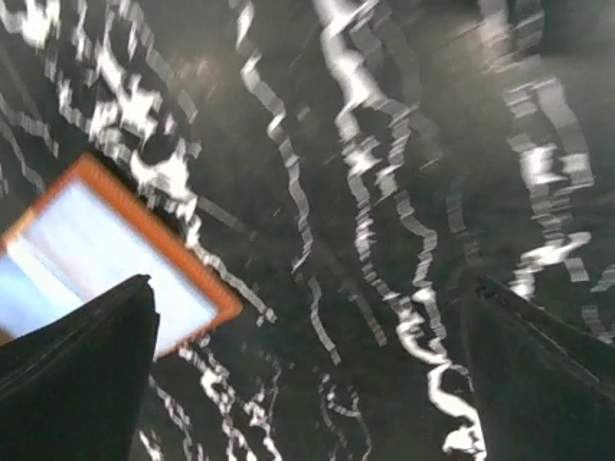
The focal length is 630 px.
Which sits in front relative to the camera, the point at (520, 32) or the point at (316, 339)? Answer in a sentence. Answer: The nearer to the camera, of the point at (520, 32) and the point at (316, 339), is the point at (520, 32).
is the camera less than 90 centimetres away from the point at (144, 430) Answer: yes
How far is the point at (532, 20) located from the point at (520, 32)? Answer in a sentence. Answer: The 3D distance between the point at (532, 20) and the point at (520, 32) comes to 0.5 centimetres.
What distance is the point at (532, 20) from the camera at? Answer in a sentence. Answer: As far as I can tell, the point at (532, 20) is 19.2 centimetres from the camera.
